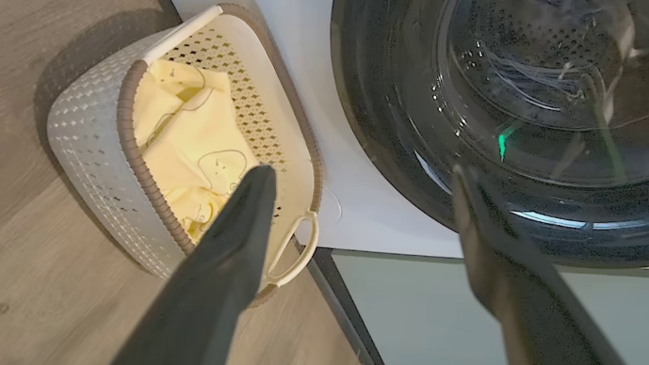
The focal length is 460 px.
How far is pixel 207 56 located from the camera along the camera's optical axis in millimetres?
505

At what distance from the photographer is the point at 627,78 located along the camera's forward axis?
1.350ft

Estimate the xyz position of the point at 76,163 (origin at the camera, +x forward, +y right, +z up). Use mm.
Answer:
(438, -225, 18)

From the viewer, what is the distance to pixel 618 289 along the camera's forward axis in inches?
22.90

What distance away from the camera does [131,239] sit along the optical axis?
0.48 meters

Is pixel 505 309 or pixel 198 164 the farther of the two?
pixel 198 164

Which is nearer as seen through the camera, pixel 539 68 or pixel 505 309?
pixel 505 309

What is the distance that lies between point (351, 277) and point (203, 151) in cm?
41.0

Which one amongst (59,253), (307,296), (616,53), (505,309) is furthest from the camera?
(307,296)

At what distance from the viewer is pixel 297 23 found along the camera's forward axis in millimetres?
499

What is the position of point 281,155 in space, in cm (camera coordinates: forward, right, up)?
(61.5, -5.7, 3.5)

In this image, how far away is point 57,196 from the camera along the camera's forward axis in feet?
1.56

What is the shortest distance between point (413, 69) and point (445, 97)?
51 millimetres

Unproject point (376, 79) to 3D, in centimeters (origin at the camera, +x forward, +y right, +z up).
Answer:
(46.7, 5.3, 10.5)

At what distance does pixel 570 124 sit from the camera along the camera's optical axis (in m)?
0.47

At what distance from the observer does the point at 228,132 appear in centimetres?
51.5

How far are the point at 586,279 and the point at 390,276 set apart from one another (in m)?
0.29

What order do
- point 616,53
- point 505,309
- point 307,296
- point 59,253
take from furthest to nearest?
point 307,296
point 59,253
point 616,53
point 505,309

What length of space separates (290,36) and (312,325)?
565mm

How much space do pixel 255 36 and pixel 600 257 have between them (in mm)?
453

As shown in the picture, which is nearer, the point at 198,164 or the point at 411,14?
the point at 411,14

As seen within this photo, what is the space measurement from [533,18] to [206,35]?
331mm

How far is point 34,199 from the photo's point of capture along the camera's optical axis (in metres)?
0.46
